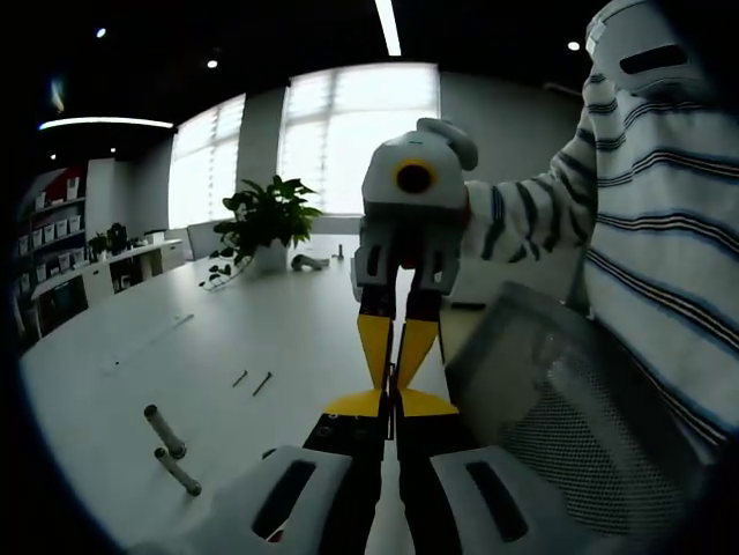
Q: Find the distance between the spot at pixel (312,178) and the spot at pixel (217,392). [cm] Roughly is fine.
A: 255cm
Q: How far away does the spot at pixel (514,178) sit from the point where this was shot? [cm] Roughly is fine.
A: 208cm
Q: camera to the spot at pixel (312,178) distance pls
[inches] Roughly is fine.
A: 94in
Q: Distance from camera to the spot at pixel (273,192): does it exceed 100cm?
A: no
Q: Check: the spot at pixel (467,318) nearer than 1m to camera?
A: no
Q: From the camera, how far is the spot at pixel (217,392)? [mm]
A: 252mm
